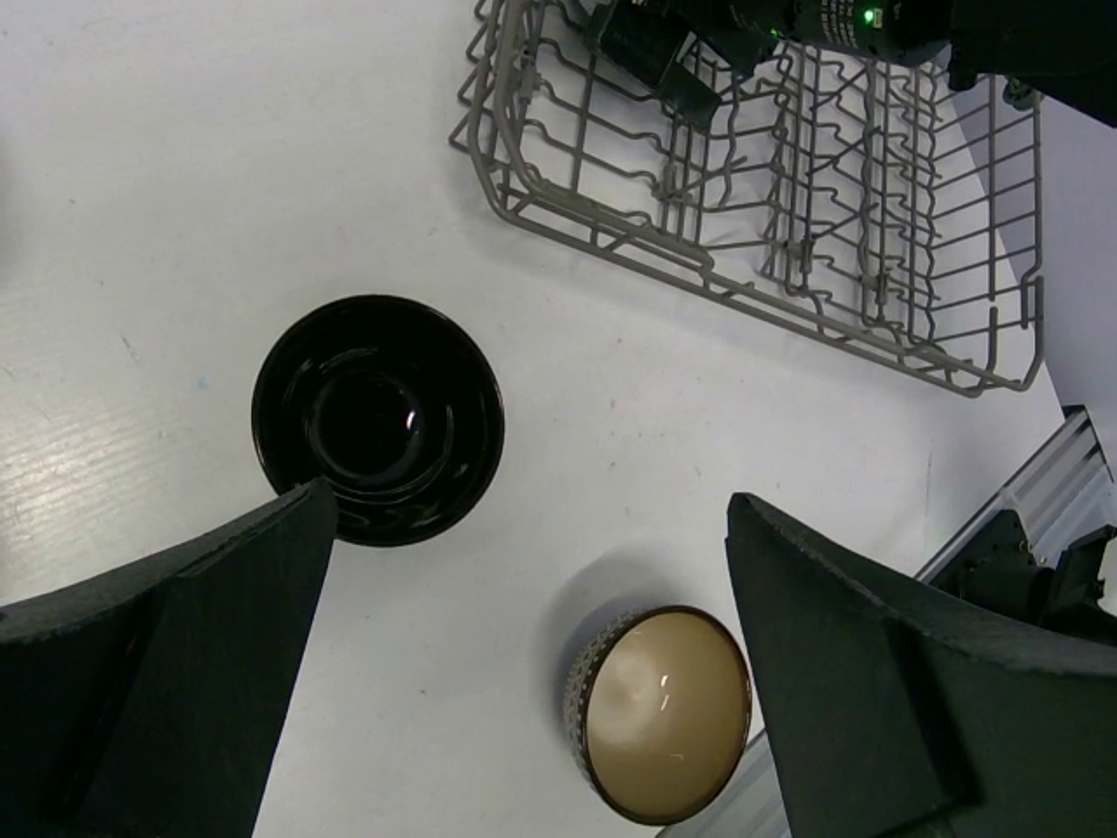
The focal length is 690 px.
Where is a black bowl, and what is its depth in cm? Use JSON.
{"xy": [377, 397], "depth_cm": 34.6}
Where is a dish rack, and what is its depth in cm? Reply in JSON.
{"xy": [856, 201], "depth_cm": 56.2}
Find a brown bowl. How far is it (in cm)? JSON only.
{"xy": [657, 706], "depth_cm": 41.1}
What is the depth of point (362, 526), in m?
0.299
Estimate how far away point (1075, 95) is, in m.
0.246
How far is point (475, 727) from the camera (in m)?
0.370
